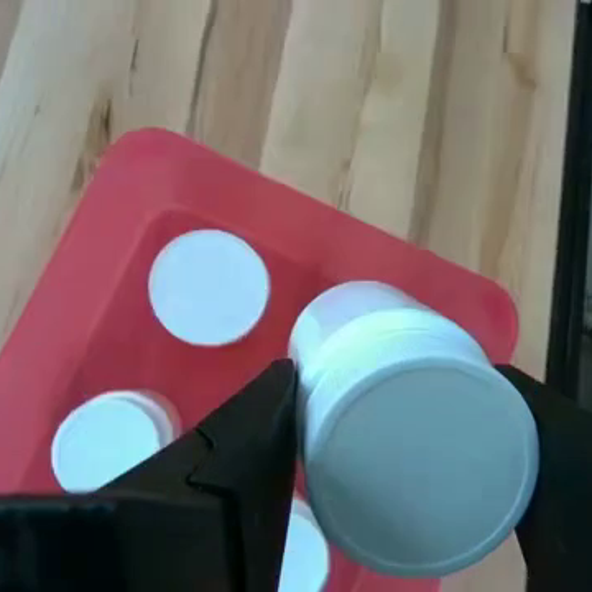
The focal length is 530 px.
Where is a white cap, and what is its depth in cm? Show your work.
Position in the image: (209, 278)
Edge pixels: (166, 245), (250, 329)
Size in pixels = sqrt((250 - 166)^2 + (329 - 245)^2) = 119 px
True size ≈ 4.6 cm
Distance = focal length * true size / size in pixels = 530 * 4.6 / 119 = 20.5 cm
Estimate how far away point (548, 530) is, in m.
0.079
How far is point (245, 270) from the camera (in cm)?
21.0
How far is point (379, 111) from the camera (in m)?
0.310
